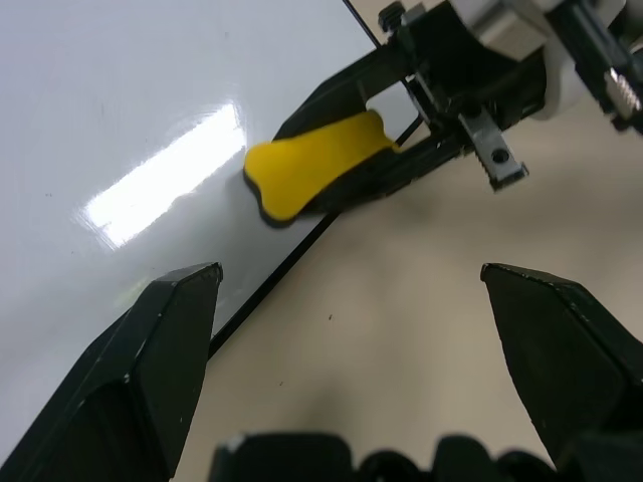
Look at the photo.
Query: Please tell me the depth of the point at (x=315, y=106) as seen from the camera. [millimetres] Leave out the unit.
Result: 166
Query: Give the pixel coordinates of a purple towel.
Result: No purple towel in view
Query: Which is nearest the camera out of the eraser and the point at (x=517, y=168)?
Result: point at (x=517, y=168)
